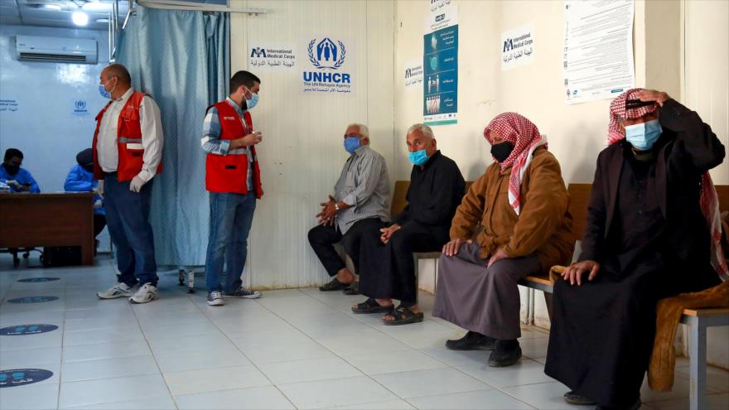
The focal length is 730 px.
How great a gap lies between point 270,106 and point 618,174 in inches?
132

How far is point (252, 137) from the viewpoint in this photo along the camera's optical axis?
511 centimetres

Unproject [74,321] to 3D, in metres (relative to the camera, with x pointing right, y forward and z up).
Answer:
(-1.84, 4.63, -0.74)

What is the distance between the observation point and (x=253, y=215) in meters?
5.45

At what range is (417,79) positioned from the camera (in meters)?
5.76

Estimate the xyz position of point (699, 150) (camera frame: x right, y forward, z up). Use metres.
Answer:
(1.23, 2.67, 0.20)

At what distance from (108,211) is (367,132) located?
2034 mm

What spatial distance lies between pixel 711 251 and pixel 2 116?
925 cm

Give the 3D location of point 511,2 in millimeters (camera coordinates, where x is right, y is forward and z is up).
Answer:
(919, 4551, 1263)

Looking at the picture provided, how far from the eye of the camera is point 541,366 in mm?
3510

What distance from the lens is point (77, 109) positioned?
392 inches

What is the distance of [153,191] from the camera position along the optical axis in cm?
558

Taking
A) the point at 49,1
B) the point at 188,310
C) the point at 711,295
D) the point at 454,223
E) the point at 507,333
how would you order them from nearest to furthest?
the point at 711,295 → the point at 507,333 → the point at 454,223 → the point at 188,310 → the point at 49,1

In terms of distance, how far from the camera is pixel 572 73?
400 cm

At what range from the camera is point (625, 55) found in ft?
11.8

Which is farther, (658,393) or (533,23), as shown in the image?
(533,23)

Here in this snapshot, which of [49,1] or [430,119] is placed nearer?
[430,119]

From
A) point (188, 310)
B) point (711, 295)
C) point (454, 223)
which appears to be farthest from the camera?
point (188, 310)

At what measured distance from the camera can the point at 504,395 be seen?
119 inches

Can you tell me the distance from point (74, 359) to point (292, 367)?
1.13 metres

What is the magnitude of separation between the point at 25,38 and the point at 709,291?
9.35m

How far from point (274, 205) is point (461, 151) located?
1.58 m
